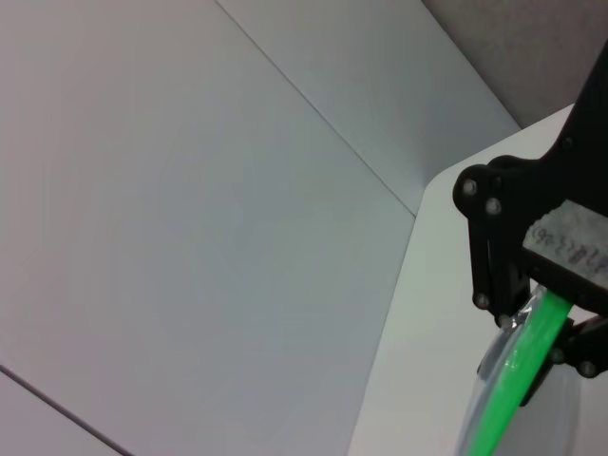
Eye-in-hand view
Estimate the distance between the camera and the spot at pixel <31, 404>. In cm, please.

34.1 cm

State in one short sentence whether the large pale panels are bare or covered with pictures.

The large pale panels are bare.

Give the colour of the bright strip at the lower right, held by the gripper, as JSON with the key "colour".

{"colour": "green"}

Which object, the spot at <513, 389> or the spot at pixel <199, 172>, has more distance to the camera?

The spot at pixel <199, 172>

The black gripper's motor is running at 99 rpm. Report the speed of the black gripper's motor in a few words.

99 rpm

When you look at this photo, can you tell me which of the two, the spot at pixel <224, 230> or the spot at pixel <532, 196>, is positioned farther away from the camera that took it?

The spot at pixel <224, 230>

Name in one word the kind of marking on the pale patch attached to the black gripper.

Handwriting

